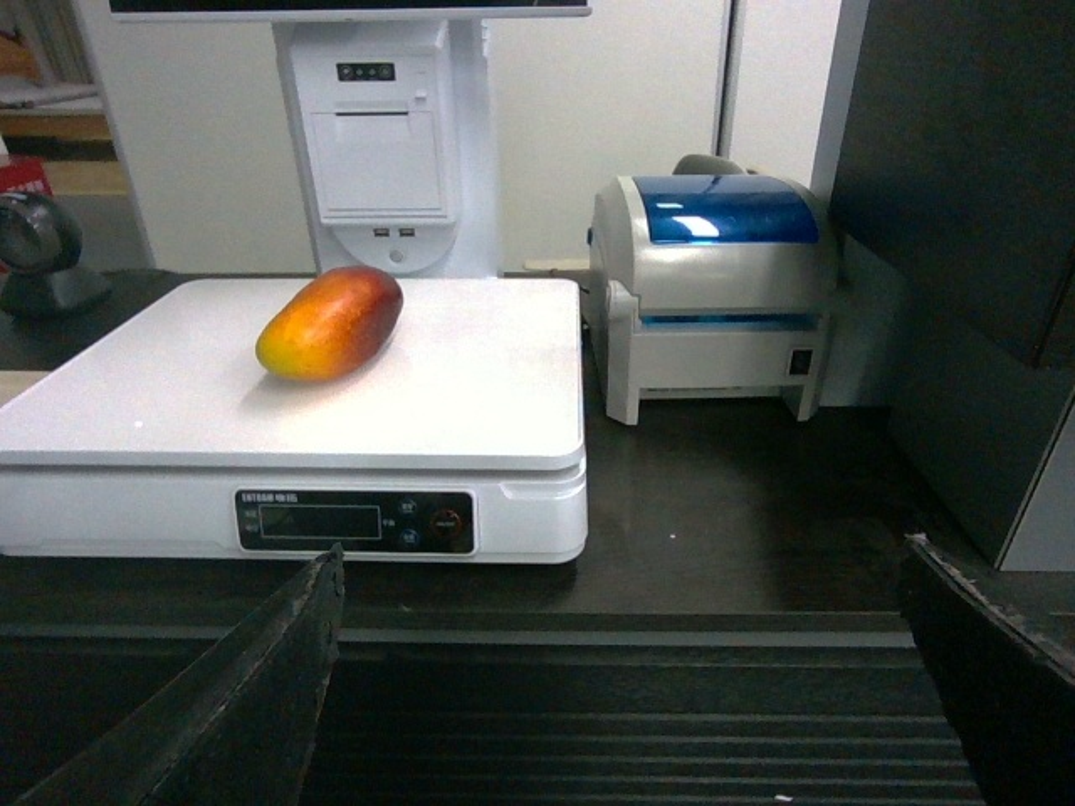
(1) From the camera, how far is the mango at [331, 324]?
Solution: 40.7cm
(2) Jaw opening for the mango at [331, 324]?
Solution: 6.0cm
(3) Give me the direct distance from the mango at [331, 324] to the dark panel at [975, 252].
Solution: 34.3cm
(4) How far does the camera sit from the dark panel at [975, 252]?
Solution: 32.0cm
